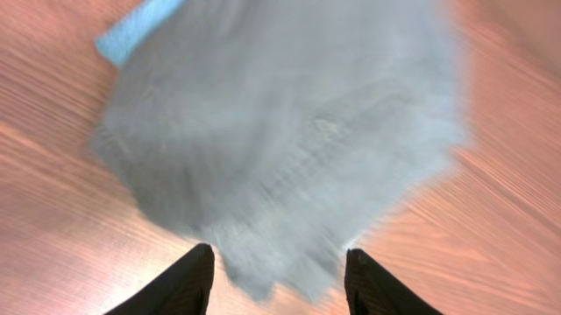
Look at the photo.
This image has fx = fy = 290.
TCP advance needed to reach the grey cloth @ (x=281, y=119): 8.6 inches
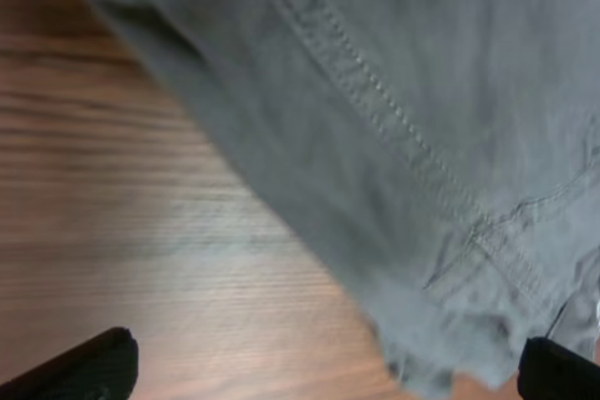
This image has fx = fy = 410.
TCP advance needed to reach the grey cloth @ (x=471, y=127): 3.4 inches
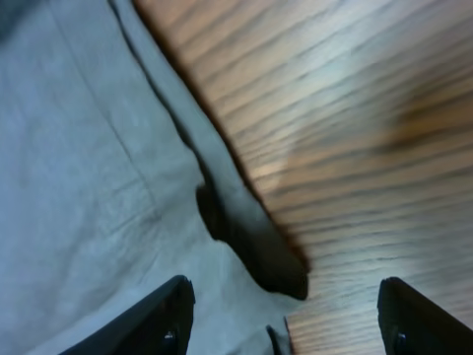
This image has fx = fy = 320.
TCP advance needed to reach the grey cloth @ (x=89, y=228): 3.5 inches
